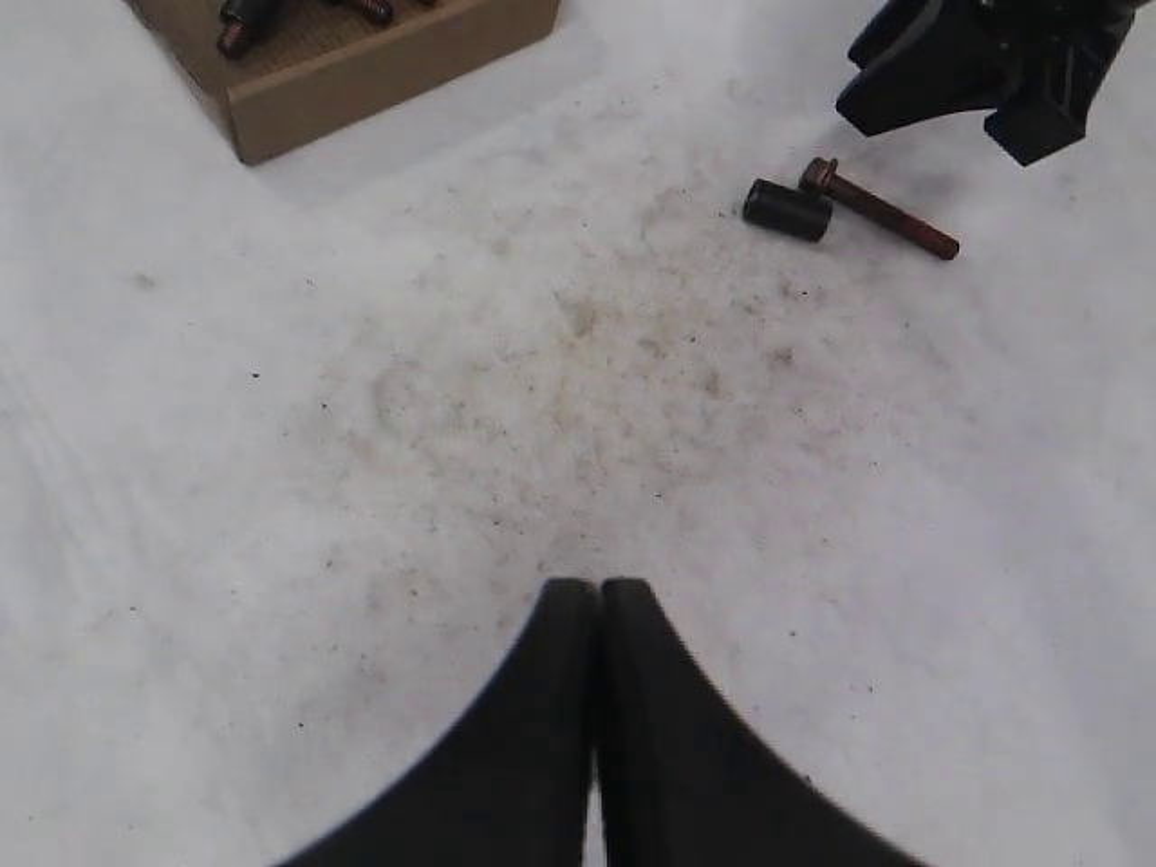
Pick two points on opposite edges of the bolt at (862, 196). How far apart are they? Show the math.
Real size ≈ 7.2 cm
Edges: (807, 168), (957, 244)
Size in pixels = sqrt((957 - 807)^2 + (244 - 168)^2) = 168 px
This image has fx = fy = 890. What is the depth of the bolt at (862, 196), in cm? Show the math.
Depth = focal length * real size / size in pixels = 890 * 7.2 / 168 = 38.1 cm
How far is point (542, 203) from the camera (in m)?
0.368
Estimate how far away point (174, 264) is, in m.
0.330
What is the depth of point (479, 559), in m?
0.305
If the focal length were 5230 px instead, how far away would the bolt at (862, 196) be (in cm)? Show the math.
Depth = focal length * real size / size in pixels = 5230 * 7.2 / 168 = 224.1 cm
